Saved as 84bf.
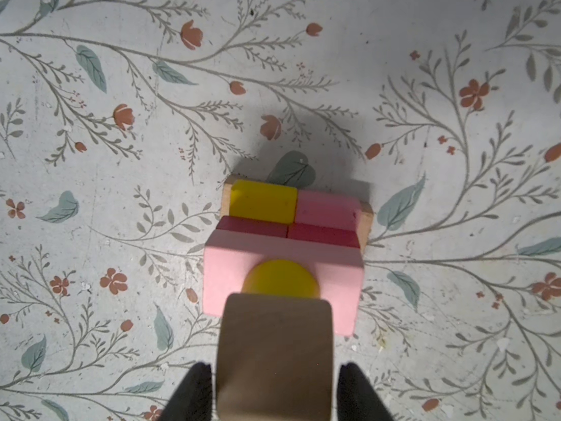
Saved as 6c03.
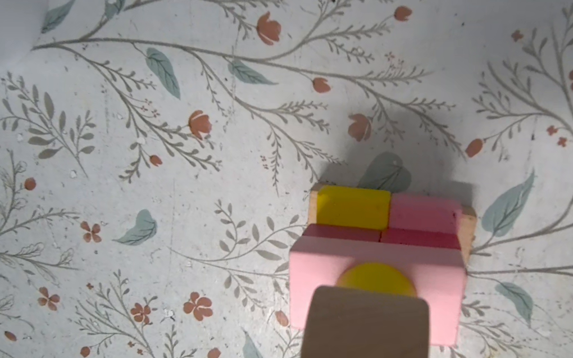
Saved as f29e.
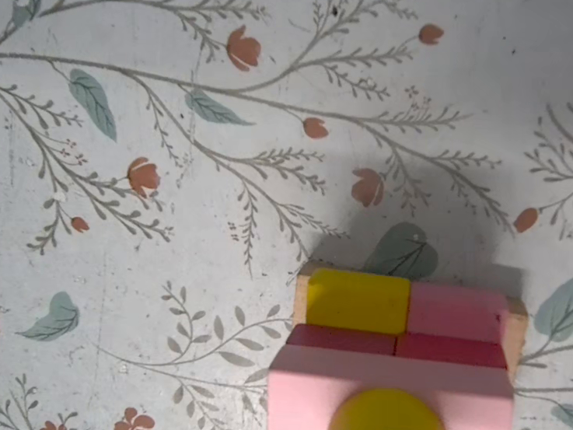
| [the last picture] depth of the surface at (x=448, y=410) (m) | 0.116 |
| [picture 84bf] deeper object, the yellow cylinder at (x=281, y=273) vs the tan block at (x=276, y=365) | yellow cylinder |
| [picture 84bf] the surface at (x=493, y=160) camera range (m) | 0.168 |
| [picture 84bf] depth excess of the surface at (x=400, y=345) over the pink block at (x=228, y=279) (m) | 0.074 |
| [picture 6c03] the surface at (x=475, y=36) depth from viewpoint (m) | 0.152 |
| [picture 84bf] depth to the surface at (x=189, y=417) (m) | 0.076 |
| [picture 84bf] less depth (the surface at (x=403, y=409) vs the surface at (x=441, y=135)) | surface at (x=441, y=135) |
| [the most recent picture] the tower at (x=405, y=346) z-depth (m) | 0.139 |
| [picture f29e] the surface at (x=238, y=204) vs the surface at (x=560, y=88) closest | surface at (x=560, y=88) |
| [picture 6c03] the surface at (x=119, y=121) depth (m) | 0.211 |
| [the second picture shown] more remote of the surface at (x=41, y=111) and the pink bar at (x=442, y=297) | surface at (x=41, y=111) |
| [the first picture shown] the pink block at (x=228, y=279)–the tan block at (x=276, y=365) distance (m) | 0.051 |
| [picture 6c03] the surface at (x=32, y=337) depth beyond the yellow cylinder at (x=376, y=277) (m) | 0.141 |
